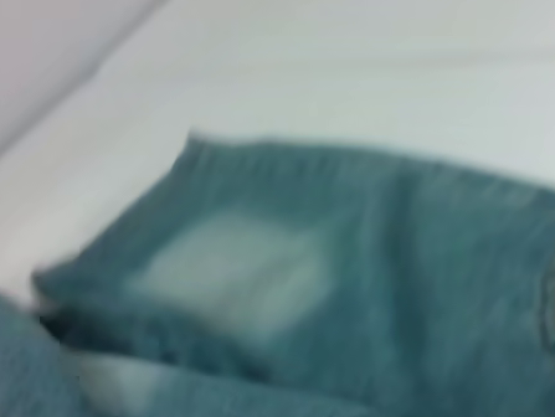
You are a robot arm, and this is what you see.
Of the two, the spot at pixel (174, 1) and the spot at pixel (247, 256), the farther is the spot at pixel (174, 1).
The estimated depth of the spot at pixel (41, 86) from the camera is 95.0 cm.
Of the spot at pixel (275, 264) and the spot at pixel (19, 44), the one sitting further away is the spot at pixel (19, 44).
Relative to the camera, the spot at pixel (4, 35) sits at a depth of 91.6 cm.
